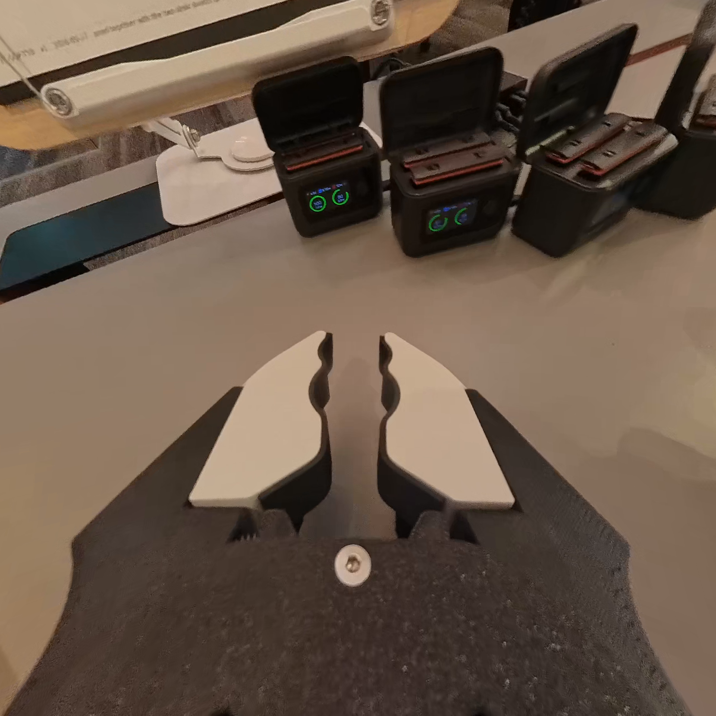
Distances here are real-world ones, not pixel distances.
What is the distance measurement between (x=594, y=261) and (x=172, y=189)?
0.38 meters

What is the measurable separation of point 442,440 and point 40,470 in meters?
0.23

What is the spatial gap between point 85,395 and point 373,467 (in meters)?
0.19

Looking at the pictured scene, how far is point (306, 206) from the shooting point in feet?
0.74

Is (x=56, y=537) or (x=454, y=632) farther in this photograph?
(x=56, y=537)

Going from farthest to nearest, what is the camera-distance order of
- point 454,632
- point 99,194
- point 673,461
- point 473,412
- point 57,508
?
point 99,194 > point 57,508 > point 673,461 > point 473,412 > point 454,632

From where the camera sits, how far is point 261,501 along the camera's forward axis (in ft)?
0.20

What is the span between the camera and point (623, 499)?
13.4cm

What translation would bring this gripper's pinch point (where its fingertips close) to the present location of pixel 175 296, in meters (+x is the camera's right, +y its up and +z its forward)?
(-0.140, 0.038, 0.090)

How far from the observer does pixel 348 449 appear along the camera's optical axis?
16.0 centimetres

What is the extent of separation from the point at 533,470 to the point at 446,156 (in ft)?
0.64

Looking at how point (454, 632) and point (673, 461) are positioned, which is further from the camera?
point (673, 461)

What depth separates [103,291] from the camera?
0.25 meters

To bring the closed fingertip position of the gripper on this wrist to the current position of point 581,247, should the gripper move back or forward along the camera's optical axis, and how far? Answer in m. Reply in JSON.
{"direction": "forward", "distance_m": 0.065}

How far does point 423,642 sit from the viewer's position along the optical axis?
0.136 feet

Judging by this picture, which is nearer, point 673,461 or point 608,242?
point 673,461

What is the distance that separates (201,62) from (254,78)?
32 millimetres

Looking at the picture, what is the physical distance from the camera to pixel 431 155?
0.19m

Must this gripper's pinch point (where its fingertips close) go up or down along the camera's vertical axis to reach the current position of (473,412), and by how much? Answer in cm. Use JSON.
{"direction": "down", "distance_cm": 2.5}

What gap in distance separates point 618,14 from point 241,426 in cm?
67.0

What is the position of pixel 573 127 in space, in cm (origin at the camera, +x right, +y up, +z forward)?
(14.3, 15.2, 19.9)

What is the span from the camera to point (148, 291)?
0.790 ft

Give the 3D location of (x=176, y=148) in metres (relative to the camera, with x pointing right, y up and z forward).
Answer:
(-0.210, 0.243, 0.348)

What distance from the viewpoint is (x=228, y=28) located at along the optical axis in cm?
17.5

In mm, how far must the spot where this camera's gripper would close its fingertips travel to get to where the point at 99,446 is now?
167

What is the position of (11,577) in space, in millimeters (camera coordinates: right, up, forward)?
(-170, -108, 148)

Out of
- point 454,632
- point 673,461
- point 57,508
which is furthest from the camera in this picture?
point 57,508
